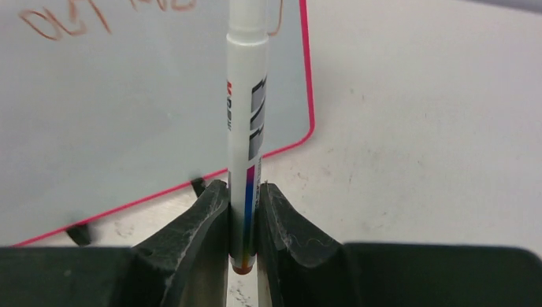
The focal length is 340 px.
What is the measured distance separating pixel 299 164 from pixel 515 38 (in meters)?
0.34

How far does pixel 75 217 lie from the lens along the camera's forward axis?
354 millimetres

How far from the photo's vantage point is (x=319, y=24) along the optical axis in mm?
455

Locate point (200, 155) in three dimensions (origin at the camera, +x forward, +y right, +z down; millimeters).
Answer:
(351, -73, 2)

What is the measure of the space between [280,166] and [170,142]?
14.0 centimetres

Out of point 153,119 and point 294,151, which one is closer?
point 153,119

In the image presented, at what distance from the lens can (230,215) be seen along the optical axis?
0.11 meters

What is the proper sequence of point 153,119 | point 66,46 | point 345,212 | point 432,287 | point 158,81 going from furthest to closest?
point 345,212
point 153,119
point 158,81
point 66,46
point 432,287

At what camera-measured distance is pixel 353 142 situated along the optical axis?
42.1 centimetres

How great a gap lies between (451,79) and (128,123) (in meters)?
0.39

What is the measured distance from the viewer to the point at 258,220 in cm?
11.7

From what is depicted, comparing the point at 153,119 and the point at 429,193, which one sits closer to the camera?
the point at 153,119

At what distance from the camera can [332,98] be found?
0.43 metres

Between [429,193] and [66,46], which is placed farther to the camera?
[429,193]

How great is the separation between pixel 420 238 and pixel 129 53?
1.171 ft

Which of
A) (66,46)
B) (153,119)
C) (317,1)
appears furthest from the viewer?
(317,1)

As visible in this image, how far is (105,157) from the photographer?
31.1cm

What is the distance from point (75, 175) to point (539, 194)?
1.675ft

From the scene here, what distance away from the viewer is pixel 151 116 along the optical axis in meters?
0.30

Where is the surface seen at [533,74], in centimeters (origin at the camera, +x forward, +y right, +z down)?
(45.1, 33.5, -10.1)

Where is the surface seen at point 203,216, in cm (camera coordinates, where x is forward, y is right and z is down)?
(9.6, -1.9, 1.8)

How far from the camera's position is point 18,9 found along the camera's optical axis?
203mm

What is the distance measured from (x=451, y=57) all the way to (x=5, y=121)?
494 mm
